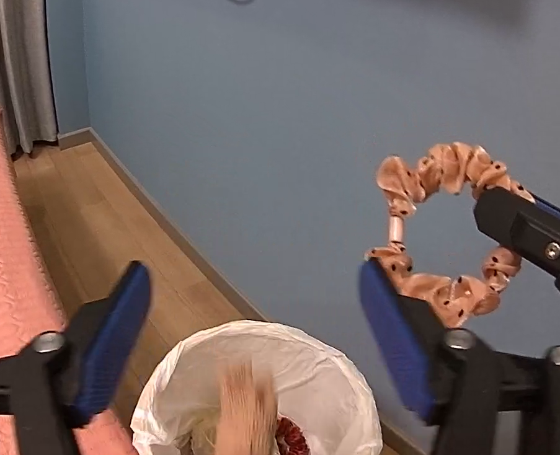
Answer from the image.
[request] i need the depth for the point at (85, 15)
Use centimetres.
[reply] 123.8 centimetres
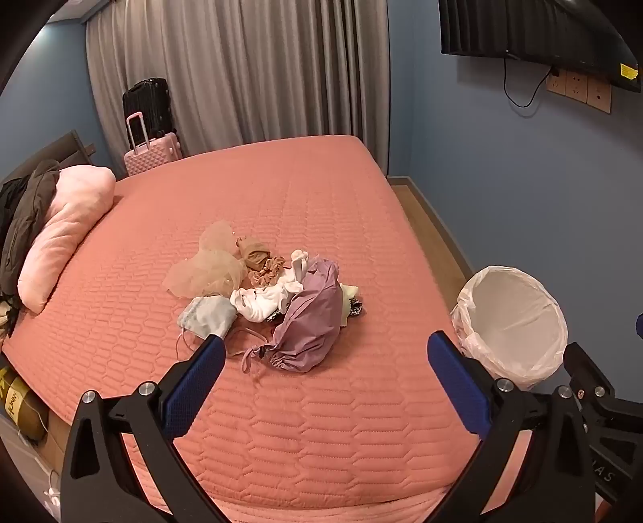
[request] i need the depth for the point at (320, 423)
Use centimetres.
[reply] 26.1 centimetres
